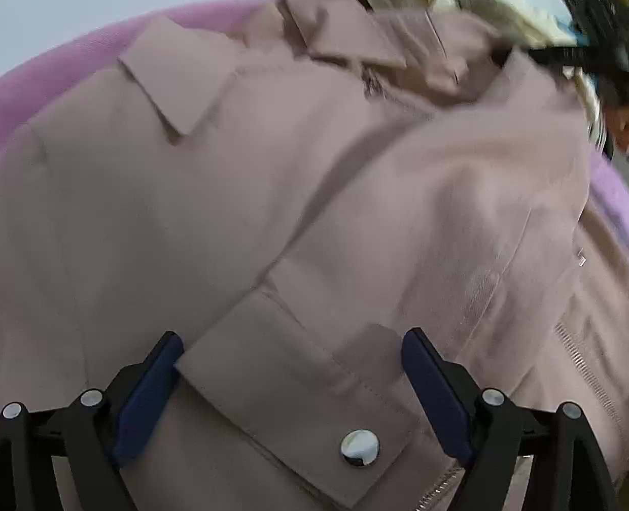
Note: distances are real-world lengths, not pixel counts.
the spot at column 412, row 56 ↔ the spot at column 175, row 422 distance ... 0.266 meters
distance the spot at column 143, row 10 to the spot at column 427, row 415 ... 0.324 meters
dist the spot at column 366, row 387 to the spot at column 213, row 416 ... 0.054 meters
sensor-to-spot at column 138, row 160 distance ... 0.117 meters
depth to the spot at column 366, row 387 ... 0.103 meters
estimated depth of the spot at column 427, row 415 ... 0.081 meters
